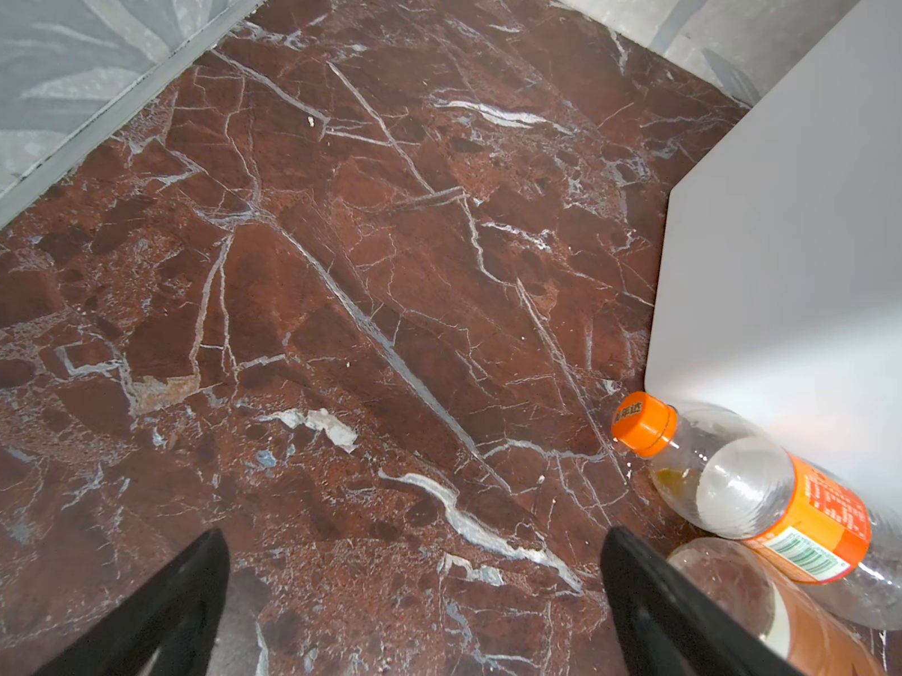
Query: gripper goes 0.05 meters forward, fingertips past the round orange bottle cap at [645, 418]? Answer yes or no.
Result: No.
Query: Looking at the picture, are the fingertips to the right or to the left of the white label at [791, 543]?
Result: Left.
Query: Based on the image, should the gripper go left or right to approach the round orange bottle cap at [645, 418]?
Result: Right.
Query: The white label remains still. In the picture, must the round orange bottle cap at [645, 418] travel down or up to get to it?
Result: Down.
